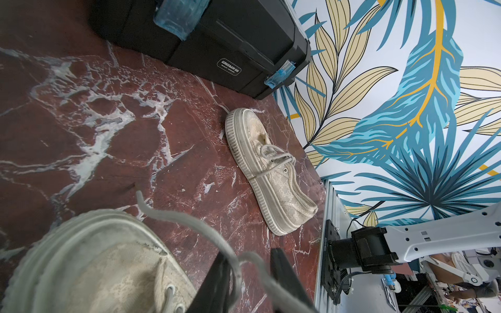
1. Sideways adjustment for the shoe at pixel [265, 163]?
right: 29 millimeters
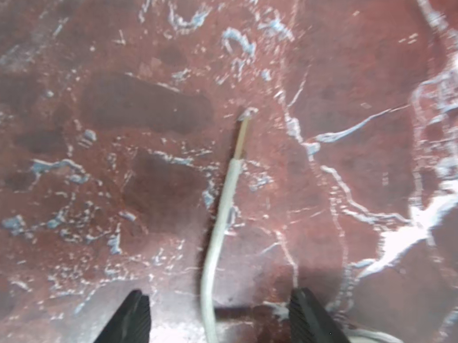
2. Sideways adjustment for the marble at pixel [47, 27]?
left: 65 millimeters
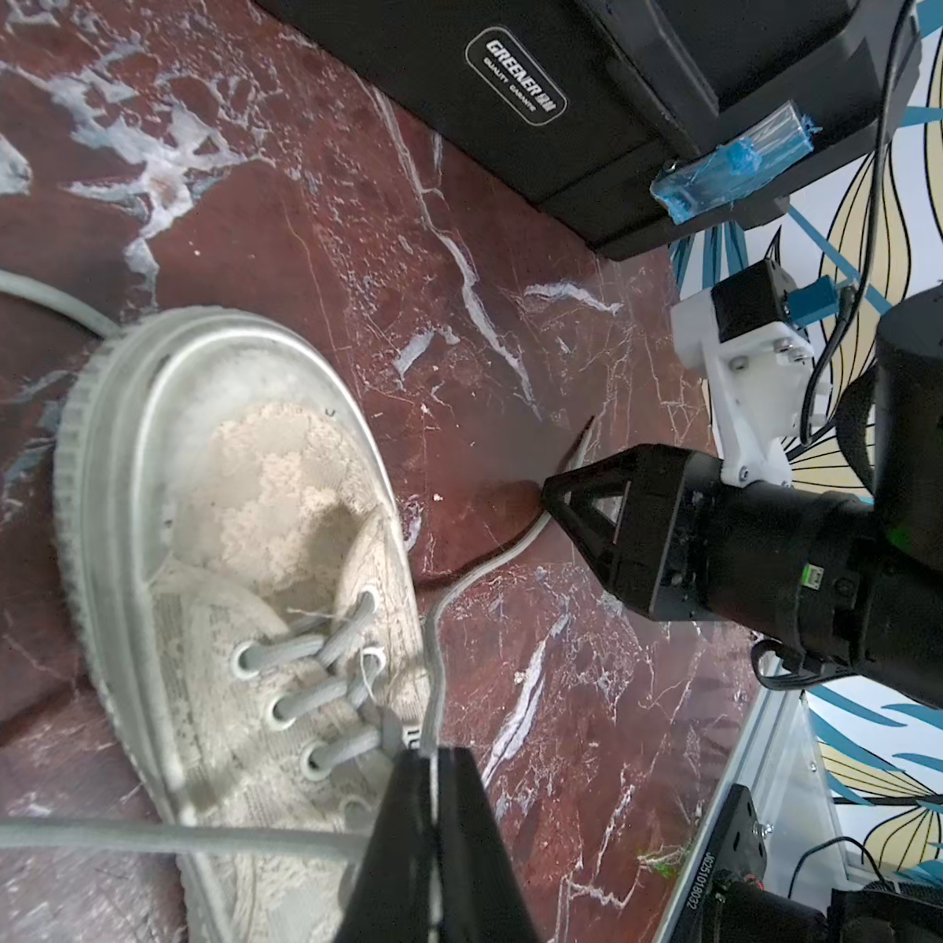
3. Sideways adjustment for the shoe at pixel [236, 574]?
left: 54 millimeters
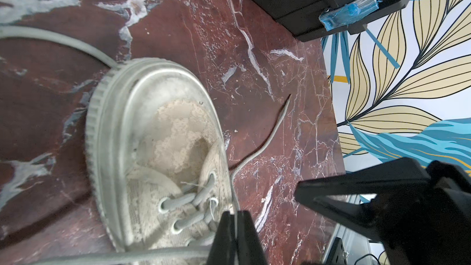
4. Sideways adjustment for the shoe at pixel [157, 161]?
left: 52 millimeters
